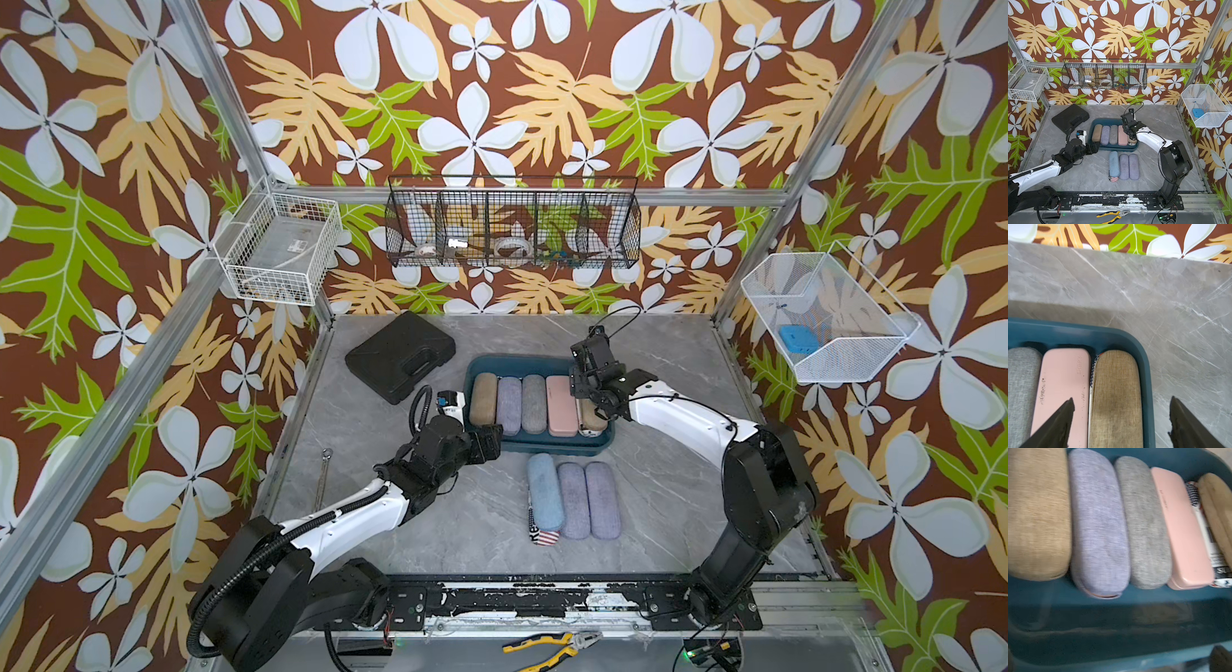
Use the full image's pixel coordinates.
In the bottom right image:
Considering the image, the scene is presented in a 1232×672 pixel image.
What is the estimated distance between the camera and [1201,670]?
0.642 ft

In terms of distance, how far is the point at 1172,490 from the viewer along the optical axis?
1.002ft

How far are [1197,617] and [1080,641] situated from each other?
0.170 m

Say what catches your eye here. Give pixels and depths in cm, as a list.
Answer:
- print case (1209, 543): 31.0 cm

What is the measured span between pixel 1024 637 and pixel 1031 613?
0.71 inches

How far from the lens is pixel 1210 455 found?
0.328 meters

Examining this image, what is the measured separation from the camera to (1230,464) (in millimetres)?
546

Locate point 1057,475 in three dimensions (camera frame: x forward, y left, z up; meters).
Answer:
(0.201, 0.061, 0.077)

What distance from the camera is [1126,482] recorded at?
25.0 cm

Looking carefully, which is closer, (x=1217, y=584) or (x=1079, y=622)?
(x=1079, y=622)

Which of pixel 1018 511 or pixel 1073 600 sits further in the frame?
pixel 1073 600

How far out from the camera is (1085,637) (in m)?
0.204

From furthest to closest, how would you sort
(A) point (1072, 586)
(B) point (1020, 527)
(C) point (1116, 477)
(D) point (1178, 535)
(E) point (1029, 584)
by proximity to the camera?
(D) point (1178, 535)
(C) point (1116, 477)
(A) point (1072, 586)
(E) point (1029, 584)
(B) point (1020, 527)

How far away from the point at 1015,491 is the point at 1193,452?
264mm

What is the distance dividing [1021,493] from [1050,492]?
2.5 centimetres

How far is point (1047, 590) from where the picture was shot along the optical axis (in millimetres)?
199

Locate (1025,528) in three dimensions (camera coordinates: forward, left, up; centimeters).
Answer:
(16.8, 7.6, 2.4)

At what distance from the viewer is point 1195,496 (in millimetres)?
335
